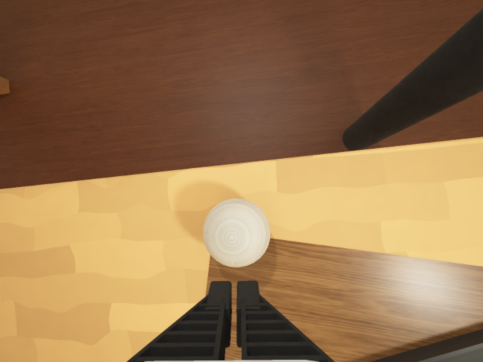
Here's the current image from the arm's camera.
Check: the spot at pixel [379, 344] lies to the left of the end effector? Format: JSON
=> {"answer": false}
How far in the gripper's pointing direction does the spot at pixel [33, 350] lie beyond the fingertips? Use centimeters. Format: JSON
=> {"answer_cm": 16.9}
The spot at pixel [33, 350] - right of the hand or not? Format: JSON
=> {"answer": false}
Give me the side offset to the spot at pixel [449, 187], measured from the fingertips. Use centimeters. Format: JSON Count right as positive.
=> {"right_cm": 21.7}
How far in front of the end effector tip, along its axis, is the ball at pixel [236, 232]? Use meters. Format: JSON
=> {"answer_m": 0.102}
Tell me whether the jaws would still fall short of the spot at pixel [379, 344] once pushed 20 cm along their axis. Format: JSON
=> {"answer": false}
